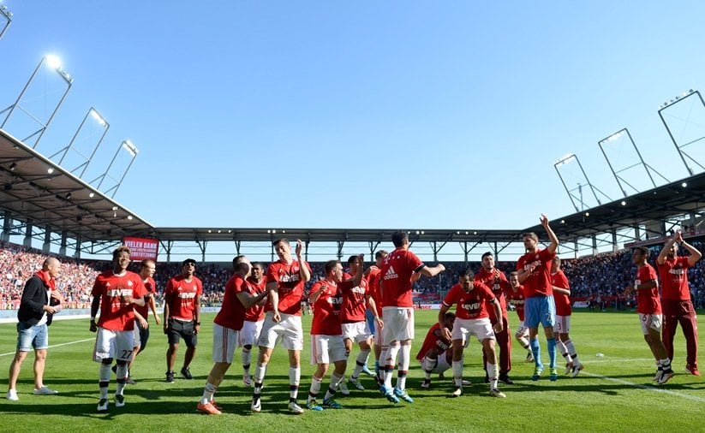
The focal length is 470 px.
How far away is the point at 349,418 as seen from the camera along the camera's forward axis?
628 cm

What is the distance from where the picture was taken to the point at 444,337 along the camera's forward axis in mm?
7828

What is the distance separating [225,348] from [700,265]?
4782 centimetres

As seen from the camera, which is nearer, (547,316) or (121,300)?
(121,300)

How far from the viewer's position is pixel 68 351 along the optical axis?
565 inches

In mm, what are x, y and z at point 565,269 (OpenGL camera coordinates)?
(26405, -6628, -58188)

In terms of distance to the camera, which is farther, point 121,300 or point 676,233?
point 676,233

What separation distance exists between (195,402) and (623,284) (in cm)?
5024

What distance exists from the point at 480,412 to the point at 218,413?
3.62 metres

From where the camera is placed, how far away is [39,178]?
110 feet

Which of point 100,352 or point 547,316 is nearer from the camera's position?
point 100,352

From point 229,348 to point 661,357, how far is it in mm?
7576

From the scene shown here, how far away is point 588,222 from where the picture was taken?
50.7 m

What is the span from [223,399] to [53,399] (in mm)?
2679

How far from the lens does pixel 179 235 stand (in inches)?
2256

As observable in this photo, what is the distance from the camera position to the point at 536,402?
278 inches

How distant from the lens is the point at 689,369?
916cm

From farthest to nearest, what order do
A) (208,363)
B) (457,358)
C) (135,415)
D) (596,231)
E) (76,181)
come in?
(596,231), (76,181), (208,363), (457,358), (135,415)

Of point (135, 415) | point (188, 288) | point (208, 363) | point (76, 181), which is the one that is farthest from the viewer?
point (76, 181)

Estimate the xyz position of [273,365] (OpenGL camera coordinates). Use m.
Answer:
(-1.91, -3.61, -11.37)

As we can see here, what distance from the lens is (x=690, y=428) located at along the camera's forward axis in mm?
5676

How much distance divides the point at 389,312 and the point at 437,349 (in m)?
1.99

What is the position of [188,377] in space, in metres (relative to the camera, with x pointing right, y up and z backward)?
(-3.30, -3.24, -9.45)
